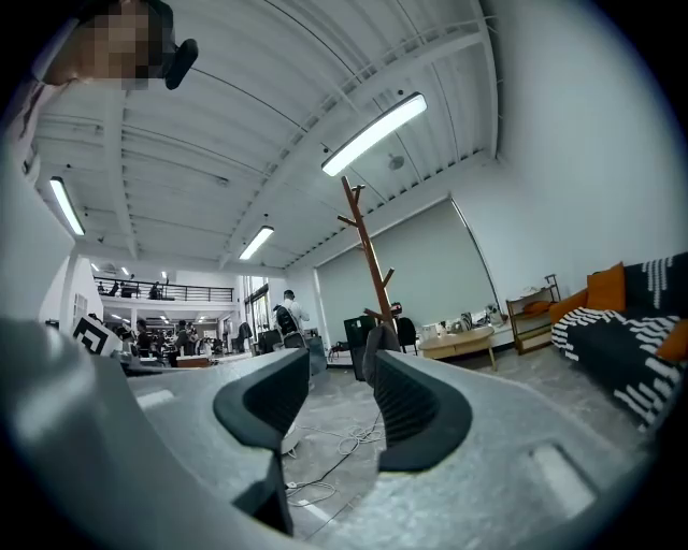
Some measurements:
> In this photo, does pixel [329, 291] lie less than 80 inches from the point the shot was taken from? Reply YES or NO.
NO.
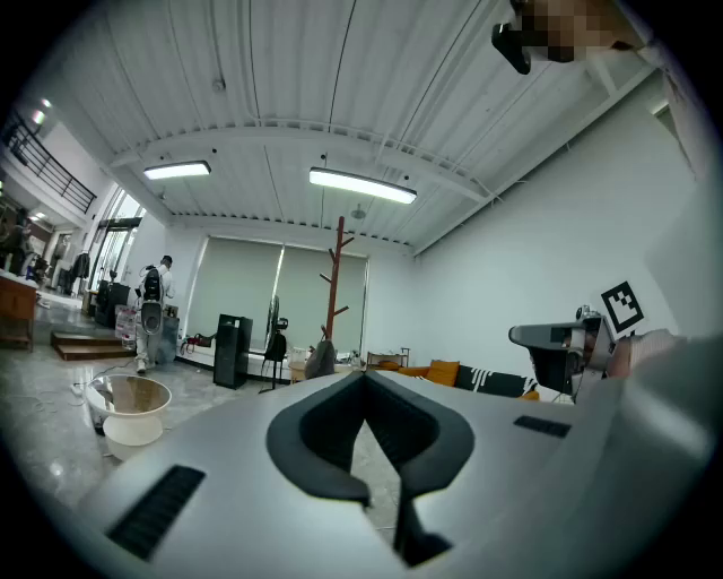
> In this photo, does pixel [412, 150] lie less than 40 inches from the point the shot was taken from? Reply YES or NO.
NO.
